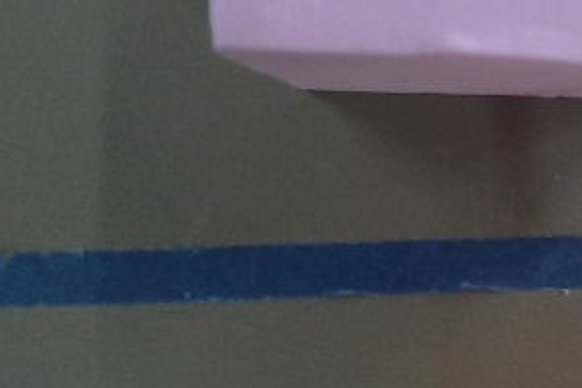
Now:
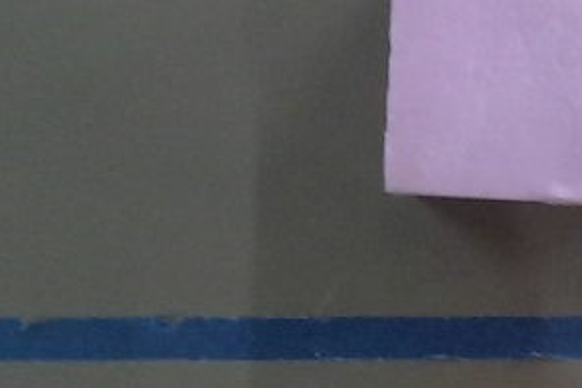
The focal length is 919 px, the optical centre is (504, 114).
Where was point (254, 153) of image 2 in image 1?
[102, 43]
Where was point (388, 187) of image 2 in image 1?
[217, 44]
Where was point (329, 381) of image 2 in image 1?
[208, 328]
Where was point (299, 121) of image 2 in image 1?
[159, 2]
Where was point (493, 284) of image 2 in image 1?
[414, 200]
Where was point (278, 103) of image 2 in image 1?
out of view
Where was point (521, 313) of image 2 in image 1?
[450, 236]
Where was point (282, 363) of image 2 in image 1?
[147, 307]
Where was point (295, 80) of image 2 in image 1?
out of view
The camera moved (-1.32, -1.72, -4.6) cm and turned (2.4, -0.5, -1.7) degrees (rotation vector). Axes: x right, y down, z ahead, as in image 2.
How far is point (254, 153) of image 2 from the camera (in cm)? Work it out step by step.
In image 1: (102, 43)
Lens distortion: small
Corrected for the turn = (102, 43) rotated by (-2.4, 0.5, 1.7) degrees = (114, 70)
Parallax in x = 114 - 254 = -140 px
Pixels from centre = 114 - 504 = -390 px
Depth = (focal length · move right - pixels from centre · move ahead) / parallax = (919 · (-1.32) - (-390) · (-4.6)) / (-140) = (-1213.08 - 1794) / (-140) = -3007.08 / (-140) = 21.5 cm
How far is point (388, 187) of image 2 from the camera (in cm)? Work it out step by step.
In image 1: (217, 44)
Lens distortion: small
Corrected for the turn = (217, 44) rotated by (-2.4, 0.5, 1.7) degrees = (228, 74)
Parallax in x = 228 - 388 = -160 px
Pixels from centre = 228 - 504 = -276 px
Depth = (focal length · move right - pixels from centre · move ahead) / parallax = (919 · (-1.32) - (-276) · (-4.6)) / (-160) = (-1213.08 - 1269.6) / (-160) = -2482.68 / (-160) = 15.5 cm
